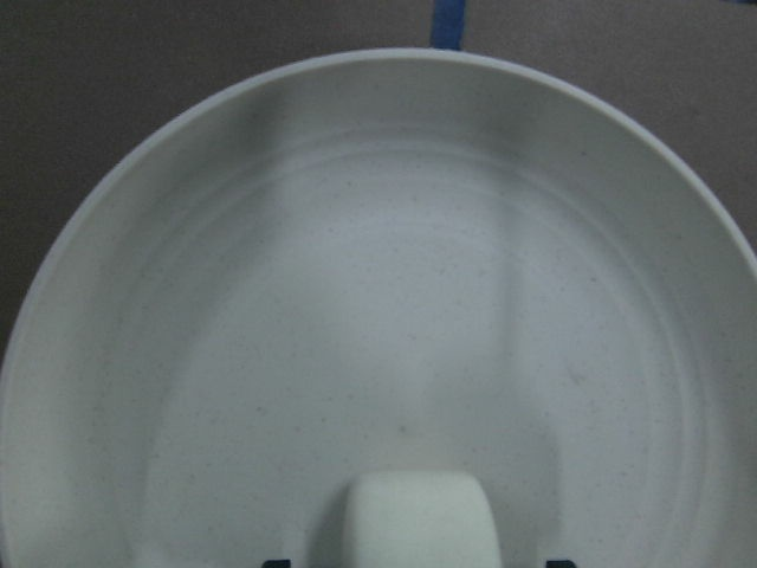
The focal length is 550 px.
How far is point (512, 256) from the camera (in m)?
0.167
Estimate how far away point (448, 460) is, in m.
0.162
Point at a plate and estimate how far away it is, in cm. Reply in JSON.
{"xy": [390, 295], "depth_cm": 16.4}
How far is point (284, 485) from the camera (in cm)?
16.0
